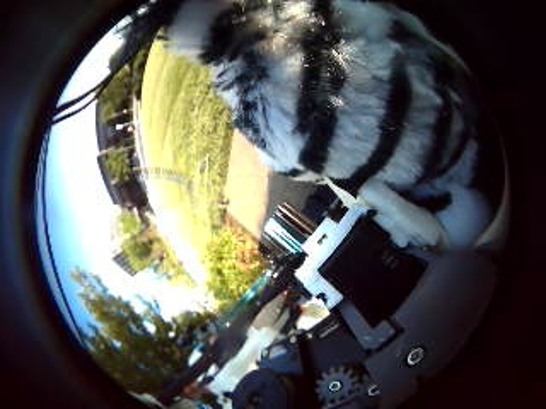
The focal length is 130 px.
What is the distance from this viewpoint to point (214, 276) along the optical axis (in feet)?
5.65

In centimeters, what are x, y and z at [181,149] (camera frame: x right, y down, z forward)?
(-195.2, -112.2, 233.1)

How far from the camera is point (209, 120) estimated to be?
144.4 cm

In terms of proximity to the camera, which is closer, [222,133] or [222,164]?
[222,133]

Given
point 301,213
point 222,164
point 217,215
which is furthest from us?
point 217,215

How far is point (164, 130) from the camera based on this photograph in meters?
2.75

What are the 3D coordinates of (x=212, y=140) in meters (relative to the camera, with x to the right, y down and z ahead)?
(-0.805, -0.816, 1.562)

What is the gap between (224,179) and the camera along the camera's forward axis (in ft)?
5.87

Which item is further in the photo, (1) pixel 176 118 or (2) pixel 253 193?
(1) pixel 176 118

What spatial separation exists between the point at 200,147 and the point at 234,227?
1469mm

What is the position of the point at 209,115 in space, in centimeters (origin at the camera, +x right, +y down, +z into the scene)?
(-82.9, -113.3, 140.4)

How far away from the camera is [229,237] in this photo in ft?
6.85

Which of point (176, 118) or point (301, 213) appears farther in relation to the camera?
point (176, 118)

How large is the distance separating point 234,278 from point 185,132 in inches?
105.98

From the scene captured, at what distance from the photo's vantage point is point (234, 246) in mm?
2005

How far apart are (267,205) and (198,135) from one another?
61.03 inches

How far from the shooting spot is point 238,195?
1743 mm

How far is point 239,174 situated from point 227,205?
27.74 inches

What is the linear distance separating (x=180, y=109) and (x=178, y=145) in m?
0.84

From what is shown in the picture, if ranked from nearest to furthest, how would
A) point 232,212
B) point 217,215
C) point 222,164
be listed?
point 222,164 < point 232,212 < point 217,215

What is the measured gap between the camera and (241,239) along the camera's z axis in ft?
6.98

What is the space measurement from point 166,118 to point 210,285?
13.185 feet

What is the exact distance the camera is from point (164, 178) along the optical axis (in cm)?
146.5
